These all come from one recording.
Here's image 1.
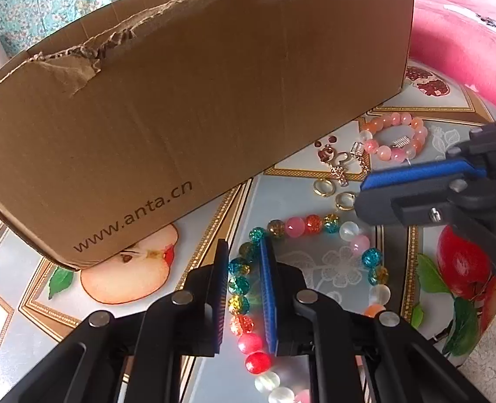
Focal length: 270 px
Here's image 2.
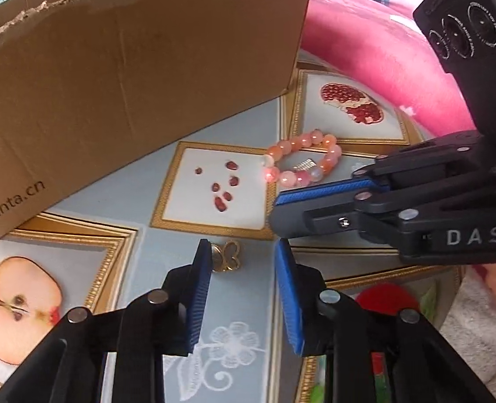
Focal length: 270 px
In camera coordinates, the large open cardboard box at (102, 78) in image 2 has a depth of 11.3 cm.
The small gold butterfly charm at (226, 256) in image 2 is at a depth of 13.6 cm.
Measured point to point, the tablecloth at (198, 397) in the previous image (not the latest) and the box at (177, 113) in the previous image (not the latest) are 13.8 cm apart.
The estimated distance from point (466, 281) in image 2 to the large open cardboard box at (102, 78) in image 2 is 25.2 cm.
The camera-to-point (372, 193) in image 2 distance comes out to 10.1 cm.
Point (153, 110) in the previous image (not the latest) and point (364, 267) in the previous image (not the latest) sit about 13.1 cm from each other.
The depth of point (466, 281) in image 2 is 13.2 cm.
